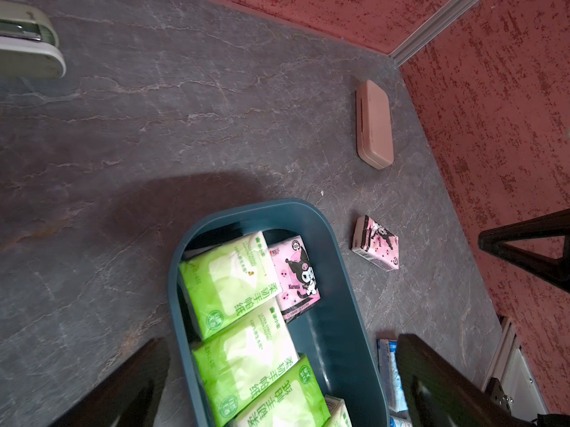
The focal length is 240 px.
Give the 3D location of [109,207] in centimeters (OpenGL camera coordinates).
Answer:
(-14.9, 0.5, -20.2)

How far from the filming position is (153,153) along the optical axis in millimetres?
233

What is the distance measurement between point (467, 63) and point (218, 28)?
2.018 ft

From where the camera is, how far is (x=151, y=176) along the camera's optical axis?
0.745 feet

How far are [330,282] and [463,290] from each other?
45.2 centimetres

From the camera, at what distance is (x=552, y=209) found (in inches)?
21.25

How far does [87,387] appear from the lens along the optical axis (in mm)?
168

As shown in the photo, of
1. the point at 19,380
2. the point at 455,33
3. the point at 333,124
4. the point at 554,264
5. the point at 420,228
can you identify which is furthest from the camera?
the point at 455,33

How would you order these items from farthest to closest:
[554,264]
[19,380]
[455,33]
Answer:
[455,33]
[554,264]
[19,380]

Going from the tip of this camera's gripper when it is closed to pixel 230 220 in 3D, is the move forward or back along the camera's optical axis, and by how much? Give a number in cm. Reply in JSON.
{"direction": "forward", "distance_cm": 11.2}

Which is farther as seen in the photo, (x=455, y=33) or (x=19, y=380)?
(x=455, y=33)

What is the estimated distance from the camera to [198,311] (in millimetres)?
165

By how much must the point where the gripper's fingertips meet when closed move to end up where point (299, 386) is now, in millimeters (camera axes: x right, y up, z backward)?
(12, -80, -98)

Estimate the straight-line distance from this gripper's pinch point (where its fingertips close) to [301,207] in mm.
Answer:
156

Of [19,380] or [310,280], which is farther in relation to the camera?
[310,280]

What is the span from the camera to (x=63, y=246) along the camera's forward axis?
179 mm

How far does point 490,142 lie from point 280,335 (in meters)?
0.69

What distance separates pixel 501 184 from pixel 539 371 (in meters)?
0.46

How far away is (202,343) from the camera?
167 mm

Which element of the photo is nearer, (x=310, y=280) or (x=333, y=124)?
(x=310, y=280)

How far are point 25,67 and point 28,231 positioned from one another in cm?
12.0

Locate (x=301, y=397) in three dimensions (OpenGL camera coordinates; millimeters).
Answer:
(13, -137, -192)

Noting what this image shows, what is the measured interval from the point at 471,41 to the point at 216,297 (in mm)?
784

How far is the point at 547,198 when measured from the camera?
54.3 cm

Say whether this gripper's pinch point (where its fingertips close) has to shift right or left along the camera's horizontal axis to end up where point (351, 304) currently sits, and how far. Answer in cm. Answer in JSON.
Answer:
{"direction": "right", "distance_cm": 6.8}

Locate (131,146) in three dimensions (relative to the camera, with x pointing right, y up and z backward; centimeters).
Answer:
(-14.4, 5.9, -22.4)

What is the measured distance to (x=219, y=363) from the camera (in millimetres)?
165
